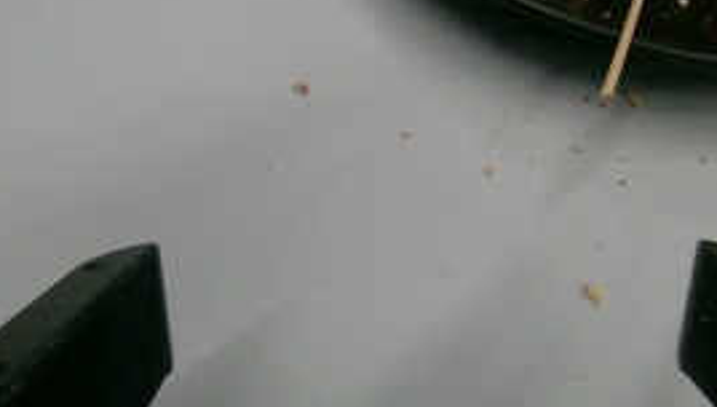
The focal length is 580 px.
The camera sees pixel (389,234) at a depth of 0.138 meters.
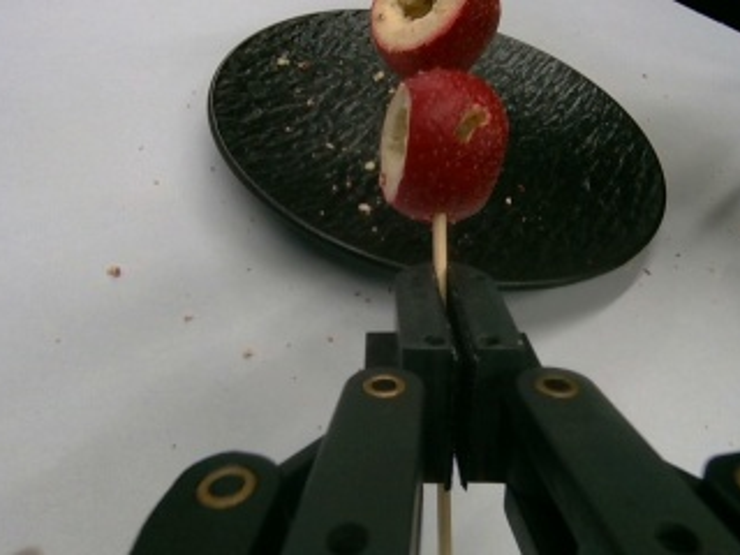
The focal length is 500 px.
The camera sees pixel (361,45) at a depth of 0.275 meters.
